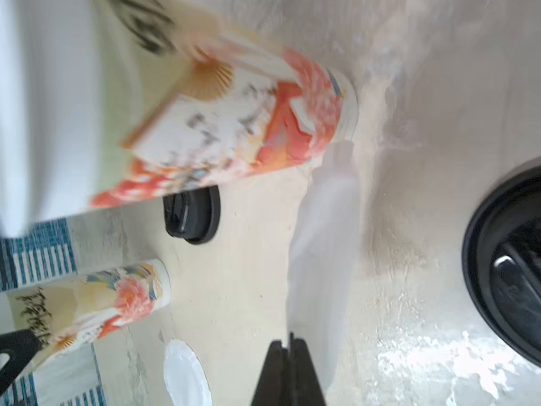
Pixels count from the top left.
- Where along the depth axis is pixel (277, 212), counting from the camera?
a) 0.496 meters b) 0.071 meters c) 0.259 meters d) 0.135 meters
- c
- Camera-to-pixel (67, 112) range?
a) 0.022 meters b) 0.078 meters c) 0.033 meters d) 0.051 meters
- b
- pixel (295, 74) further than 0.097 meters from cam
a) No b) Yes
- b
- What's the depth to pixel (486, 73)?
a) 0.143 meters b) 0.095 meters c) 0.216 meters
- a
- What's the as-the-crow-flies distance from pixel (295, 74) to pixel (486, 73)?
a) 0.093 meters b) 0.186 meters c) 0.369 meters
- a
